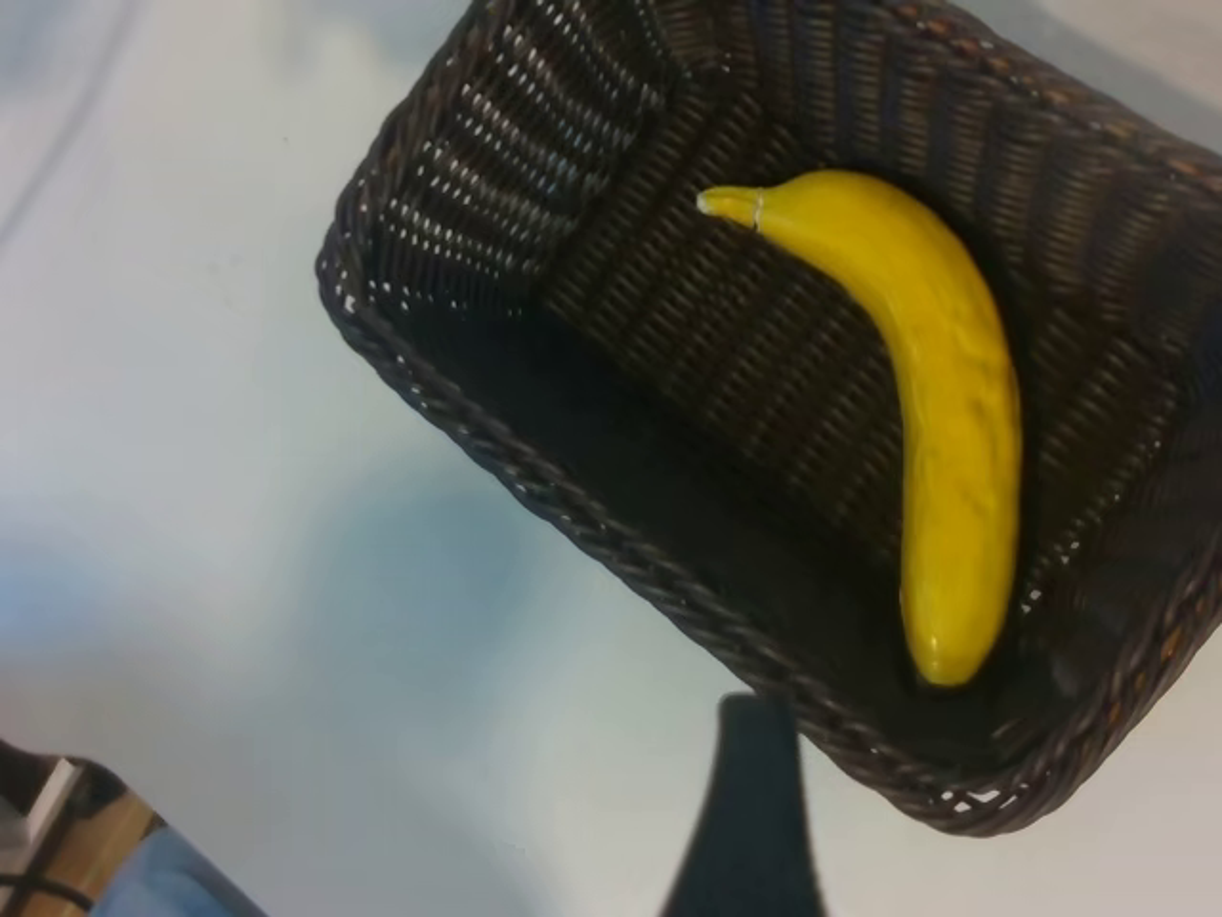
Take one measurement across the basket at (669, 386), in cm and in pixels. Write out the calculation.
Actual span ≈ 19.5 cm
Edge pixels: (626, 581), (1050, 69)
Span in the image = sqrt((1050 - 626)^2 + (581 - 69)^2) = 665 px
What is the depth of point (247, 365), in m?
0.50
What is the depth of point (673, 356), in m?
0.42
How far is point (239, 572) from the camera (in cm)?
48.3
